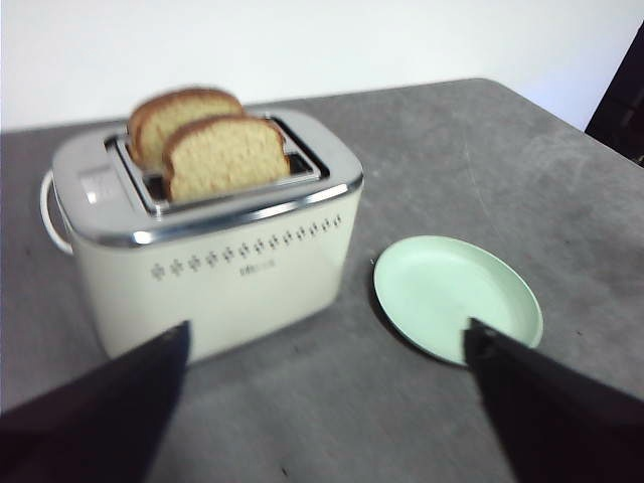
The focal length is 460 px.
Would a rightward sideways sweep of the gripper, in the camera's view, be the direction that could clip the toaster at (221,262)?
no
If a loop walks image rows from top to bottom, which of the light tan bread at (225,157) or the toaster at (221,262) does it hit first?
the light tan bread
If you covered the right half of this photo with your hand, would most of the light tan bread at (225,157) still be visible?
yes
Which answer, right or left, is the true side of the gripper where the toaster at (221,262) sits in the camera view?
left
